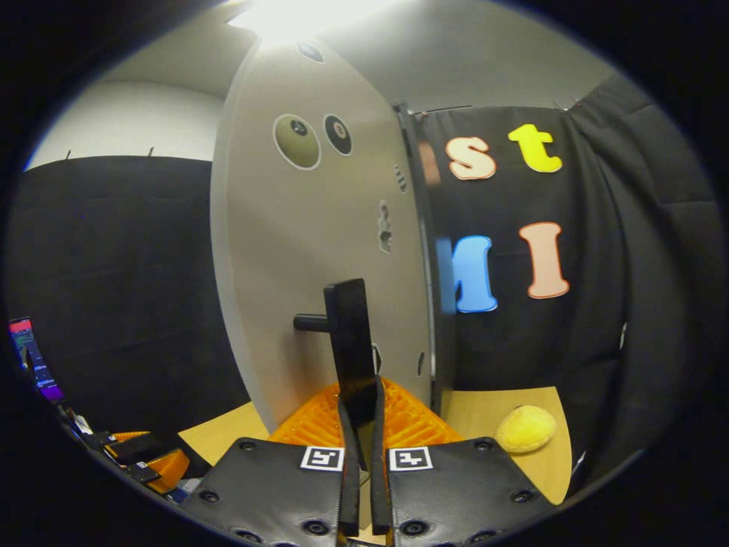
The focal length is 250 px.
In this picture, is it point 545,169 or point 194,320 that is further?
point 194,320

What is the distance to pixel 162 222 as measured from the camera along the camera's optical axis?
1.036 ft

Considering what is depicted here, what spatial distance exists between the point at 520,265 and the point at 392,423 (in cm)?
30.5

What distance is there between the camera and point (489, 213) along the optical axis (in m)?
0.303

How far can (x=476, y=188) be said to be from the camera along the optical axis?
1.012ft

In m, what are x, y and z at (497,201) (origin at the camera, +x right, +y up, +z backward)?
(0.191, 0.118, -0.298)

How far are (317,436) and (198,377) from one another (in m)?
0.436

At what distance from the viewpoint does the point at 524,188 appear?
28.0 centimetres

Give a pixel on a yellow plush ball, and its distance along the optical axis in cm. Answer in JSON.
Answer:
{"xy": [527, 428], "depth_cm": 15.5}

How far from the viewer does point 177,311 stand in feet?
1.101

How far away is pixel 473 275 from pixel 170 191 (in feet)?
1.795

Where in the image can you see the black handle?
(351, 342)

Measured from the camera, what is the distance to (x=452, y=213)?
0.324 meters

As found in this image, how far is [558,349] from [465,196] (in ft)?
0.969

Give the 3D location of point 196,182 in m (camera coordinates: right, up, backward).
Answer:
(-0.331, 0.206, -0.362)

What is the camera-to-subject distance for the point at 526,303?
0.283 metres

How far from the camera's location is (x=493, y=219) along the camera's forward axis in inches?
11.86
